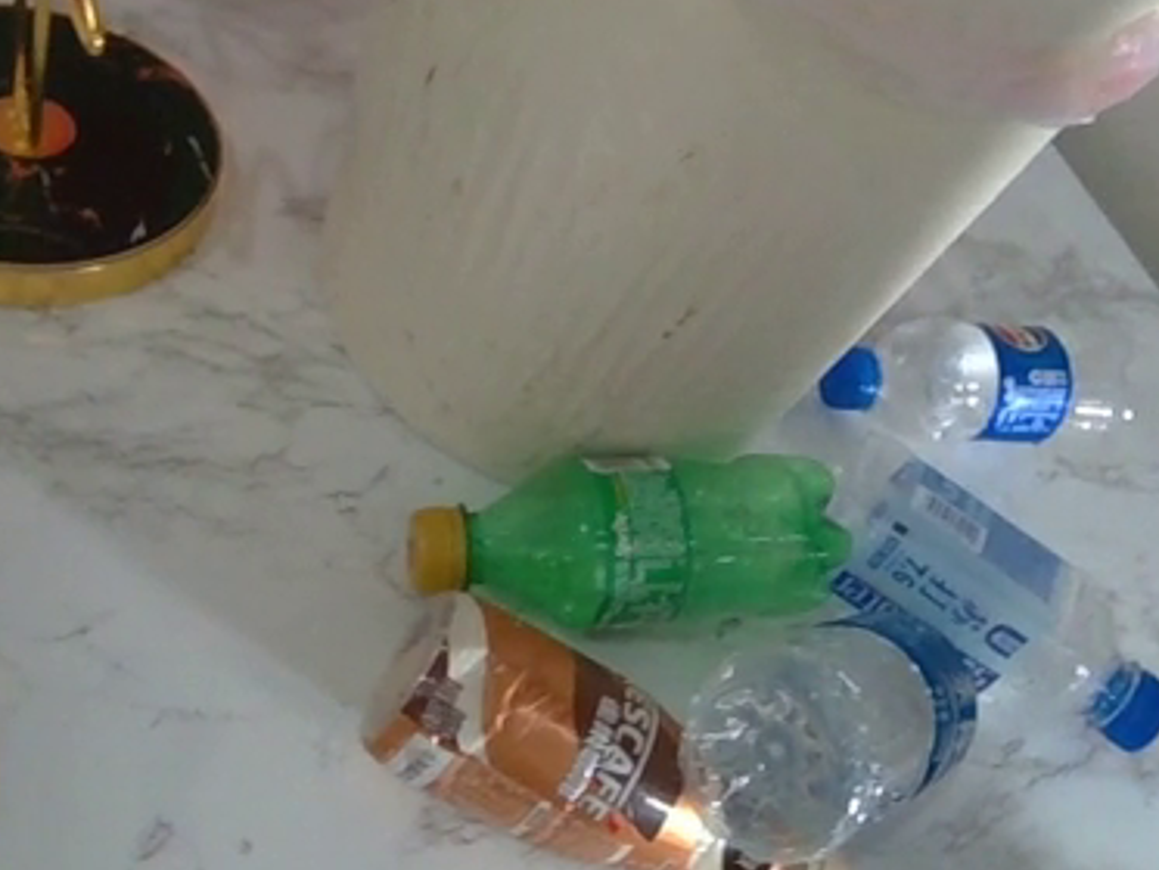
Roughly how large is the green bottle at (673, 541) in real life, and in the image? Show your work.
Real size: about 16.4 cm
Edge pixels: (411, 546), (849, 539)
Apparent size = sqrt((849 - 411)^2 + (546 - 539)^2) = 438 px
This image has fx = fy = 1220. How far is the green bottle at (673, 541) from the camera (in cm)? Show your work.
Depth = focal length * real size / apparent size = 1220 * 16.4 / 438 = 45.7 cm
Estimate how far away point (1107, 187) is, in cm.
86.9
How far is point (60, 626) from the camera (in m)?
0.386
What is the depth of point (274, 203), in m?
0.536
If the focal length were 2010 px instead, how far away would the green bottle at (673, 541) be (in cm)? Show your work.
Depth = focal length * real size / apparent size = 2010 * 16.4 / 438 = 75.3 cm
